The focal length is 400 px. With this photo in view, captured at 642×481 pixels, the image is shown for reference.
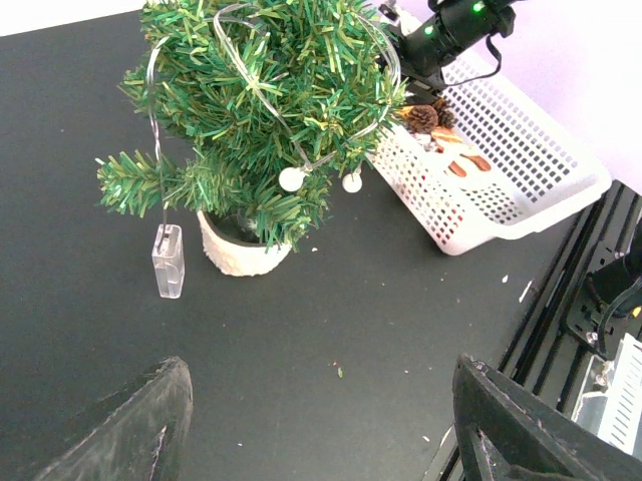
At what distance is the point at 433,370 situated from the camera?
15.89 inches

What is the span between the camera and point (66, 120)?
45.1cm

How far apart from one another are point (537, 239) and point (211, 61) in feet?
1.707

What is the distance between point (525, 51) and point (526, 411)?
2.684 feet

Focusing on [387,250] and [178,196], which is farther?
[387,250]

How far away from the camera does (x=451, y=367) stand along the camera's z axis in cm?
41.1

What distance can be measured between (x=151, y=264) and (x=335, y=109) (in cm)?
26.4

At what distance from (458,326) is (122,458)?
0.426 m

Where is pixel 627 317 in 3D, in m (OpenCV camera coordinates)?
(0.406, 0.099, 0.517)

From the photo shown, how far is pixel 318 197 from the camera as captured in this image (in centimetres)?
25.8

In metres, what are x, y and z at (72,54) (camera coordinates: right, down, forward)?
(-0.328, -0.248, 0.511)

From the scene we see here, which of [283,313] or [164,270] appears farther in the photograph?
[283,313]

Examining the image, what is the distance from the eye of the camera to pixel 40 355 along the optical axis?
0.315 m

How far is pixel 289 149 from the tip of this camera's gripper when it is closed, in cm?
18.2

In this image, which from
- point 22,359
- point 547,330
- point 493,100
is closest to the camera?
point 22,359

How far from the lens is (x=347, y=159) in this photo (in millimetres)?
236

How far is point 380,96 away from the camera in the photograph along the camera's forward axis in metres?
0.226

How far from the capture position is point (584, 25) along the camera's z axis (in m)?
0.637

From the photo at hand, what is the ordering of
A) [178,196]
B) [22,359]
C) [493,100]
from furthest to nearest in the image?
[493,100], [22,359], [178,196]

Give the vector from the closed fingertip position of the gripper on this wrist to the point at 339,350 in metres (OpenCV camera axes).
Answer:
(0.017, 0.072, 0.292)

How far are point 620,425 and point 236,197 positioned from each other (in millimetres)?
473

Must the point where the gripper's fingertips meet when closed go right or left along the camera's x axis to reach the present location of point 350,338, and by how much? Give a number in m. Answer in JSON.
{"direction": "right", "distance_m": 0.028}

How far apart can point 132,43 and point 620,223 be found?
2.643ft

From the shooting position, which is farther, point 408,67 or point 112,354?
point 408,67

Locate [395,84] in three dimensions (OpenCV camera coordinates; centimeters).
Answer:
(4.6, -9.9, 24.5)

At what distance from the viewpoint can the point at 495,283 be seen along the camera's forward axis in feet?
1.618

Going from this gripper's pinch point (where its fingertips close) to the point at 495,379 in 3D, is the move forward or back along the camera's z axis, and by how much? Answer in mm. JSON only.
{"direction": "back", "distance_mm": 18}
